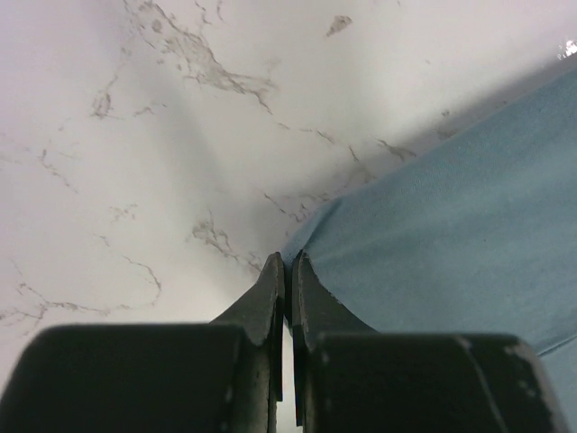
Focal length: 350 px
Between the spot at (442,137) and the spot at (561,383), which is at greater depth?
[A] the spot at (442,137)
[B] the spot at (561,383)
[B] the spot at (561,383)
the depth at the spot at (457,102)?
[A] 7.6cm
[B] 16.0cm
[B] 16.0cm
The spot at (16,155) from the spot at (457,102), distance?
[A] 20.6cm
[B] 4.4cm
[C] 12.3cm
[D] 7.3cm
[A] 20.6cm
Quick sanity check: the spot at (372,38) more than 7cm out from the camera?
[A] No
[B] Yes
[B] Yes
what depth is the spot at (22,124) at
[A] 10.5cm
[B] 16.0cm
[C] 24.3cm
[B] 16.0cm
